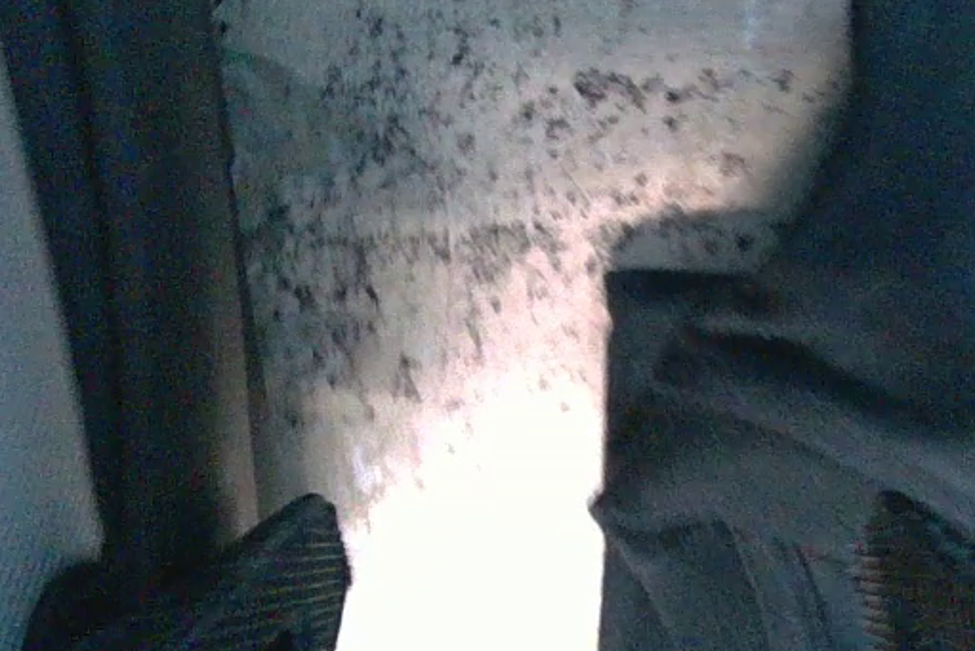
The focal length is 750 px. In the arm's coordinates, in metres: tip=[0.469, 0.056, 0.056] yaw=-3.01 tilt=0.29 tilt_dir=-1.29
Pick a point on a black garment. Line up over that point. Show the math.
Black garment: pixel (932, 302)
Spot straight below the gripper: (611, 400)
Gap right in the image ≈ 0.052 m
Gap up in the image ≈ 0.022 m
Image right, in the arm's axes = (cos(yaw), sin(yaw)) = (cos(-3.01), sin(-3.01)) = (-0.991, -0.131)
Image up, in the arm's axes = (-sin(yaw), cos(yaw)) = (0.131, -0.991)
Move = gap right · image right + gap up · image up = 0.052 · (-0.991, -0.131) + 0.022 · (0.131, -0.991) = (-0.049, -0.029) m
Target = tip + move = (0.469, 0.056) + (-0.049, -0.029) = (0.420, 0.027) m
Distance to move = √((-0.049)² + (-0.029)²) = 0.057 m
Lined up before moving (within 0.02 m)? 0.057 ≥ 0.02, so no
